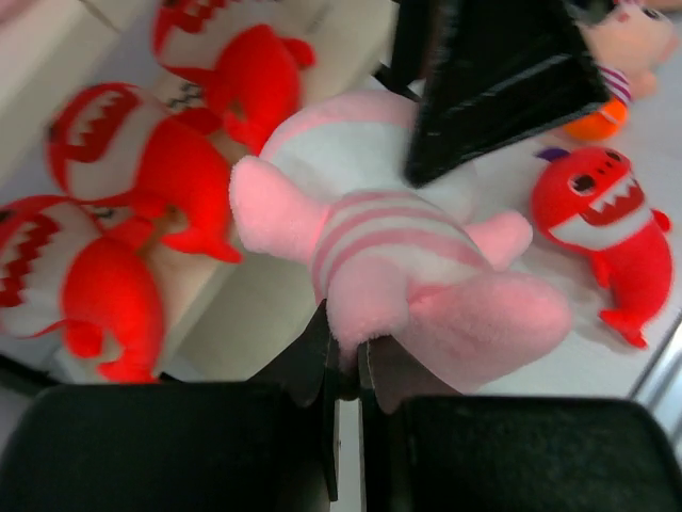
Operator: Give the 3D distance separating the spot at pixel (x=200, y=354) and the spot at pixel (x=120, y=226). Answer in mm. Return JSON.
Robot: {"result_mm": 275}
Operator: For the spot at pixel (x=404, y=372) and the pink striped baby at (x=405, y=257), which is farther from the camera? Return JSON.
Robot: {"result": "pink striped baby at (x=405, y=257)"}
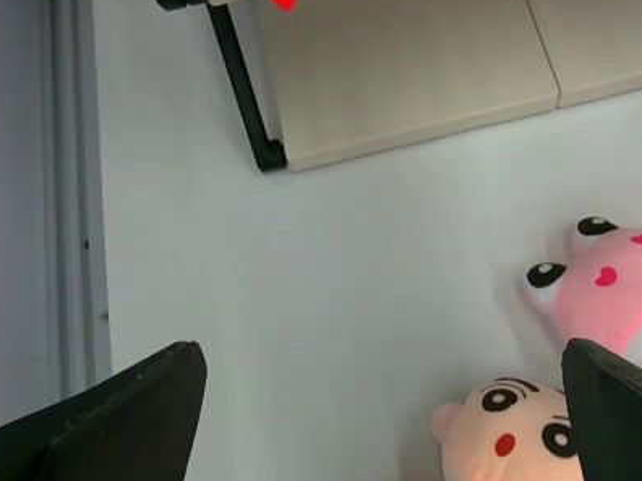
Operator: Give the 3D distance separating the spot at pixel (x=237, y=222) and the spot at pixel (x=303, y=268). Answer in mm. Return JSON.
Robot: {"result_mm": 72}
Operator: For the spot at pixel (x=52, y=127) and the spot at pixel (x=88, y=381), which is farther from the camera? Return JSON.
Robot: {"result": "spot at pixel (x=52, y=127)"}
